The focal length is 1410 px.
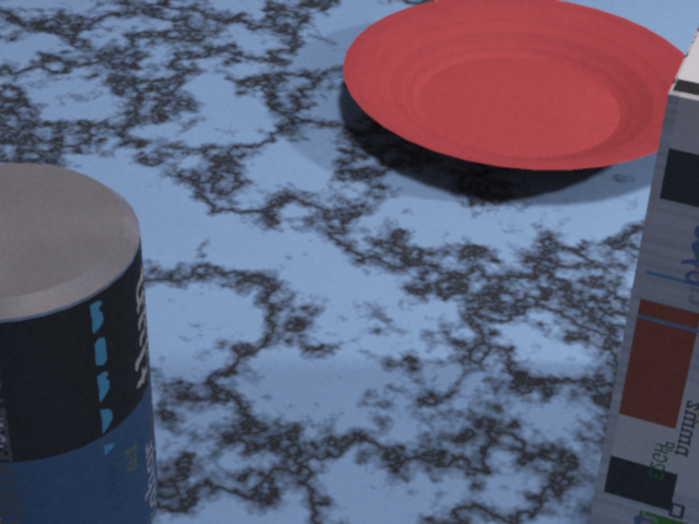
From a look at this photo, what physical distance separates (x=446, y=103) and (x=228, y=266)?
0.16 meters

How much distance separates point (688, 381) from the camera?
36.7 cm

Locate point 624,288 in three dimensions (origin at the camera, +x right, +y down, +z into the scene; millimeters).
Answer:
(110, 11, 562)

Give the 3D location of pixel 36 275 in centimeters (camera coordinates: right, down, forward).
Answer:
(-8.3, 0.4, 37.5)

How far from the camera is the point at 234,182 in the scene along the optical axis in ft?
2.02

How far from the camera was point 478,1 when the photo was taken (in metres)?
0.73

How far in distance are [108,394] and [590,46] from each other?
1.281 feet

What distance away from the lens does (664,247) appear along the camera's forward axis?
0.35m

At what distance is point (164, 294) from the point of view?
1.806ft

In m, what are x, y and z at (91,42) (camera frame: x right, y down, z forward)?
(-0.131, -0.112, 0.719)

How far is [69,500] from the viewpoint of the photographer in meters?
0.41

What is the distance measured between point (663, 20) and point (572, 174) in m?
0.17

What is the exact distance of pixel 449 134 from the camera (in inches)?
25.48

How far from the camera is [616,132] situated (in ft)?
2.14

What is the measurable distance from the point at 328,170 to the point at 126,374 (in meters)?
0.24

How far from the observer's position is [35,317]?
0.37m
